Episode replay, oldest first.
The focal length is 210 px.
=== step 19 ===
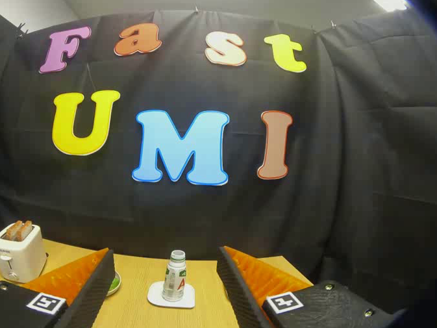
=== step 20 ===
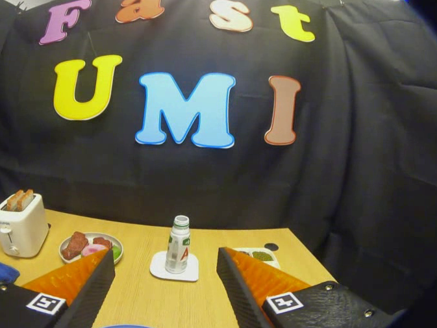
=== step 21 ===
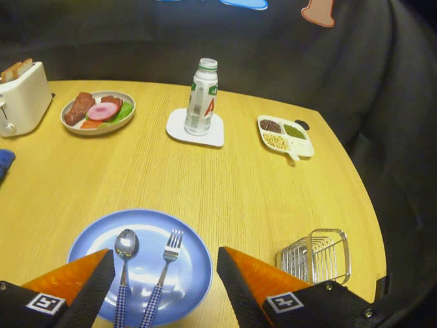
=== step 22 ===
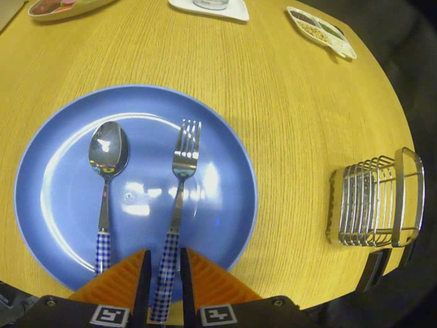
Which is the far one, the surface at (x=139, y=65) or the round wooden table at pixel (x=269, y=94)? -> The round wooden table at pixel (x=269, y=94)
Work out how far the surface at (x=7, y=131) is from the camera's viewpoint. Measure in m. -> 0.144 m
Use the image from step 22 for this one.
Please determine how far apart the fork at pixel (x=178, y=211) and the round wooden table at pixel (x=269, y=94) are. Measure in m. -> 0.187 m
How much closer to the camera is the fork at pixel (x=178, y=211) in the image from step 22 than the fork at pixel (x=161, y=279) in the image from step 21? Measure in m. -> 0.077 m
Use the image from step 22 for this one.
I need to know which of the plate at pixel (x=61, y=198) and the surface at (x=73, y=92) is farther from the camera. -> The surface at (x=73, y=92)
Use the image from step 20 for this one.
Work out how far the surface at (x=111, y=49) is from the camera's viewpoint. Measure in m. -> 0.608 m
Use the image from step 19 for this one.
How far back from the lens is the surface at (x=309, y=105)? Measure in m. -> 0.830 m
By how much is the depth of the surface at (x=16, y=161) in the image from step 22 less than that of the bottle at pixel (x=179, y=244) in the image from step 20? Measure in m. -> 0.356 m
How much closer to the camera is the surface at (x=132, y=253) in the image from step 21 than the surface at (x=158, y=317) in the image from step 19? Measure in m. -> 0.133 m
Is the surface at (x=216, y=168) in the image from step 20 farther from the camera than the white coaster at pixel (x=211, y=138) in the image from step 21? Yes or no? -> Yes
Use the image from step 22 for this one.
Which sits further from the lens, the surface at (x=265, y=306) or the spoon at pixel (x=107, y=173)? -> The spoon at pixel (x=107, y=173)
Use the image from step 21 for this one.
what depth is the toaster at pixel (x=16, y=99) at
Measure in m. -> 0.278 m
